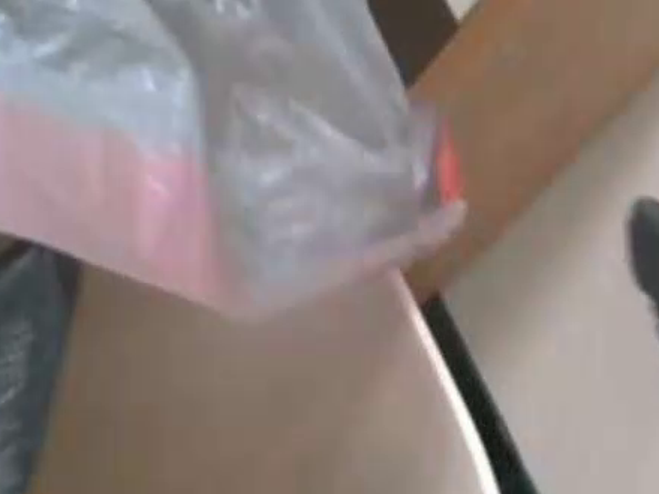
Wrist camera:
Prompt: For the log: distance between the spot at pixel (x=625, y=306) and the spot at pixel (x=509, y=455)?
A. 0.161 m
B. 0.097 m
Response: A.

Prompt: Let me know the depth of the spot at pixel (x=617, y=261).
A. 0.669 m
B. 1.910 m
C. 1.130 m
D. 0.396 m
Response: A.

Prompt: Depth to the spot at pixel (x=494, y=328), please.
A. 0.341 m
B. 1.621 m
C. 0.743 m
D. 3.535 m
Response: C.

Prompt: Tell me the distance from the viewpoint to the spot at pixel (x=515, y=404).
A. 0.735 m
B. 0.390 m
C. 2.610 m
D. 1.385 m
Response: A.

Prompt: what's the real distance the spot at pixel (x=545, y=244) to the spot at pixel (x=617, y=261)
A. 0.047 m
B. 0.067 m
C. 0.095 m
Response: B.

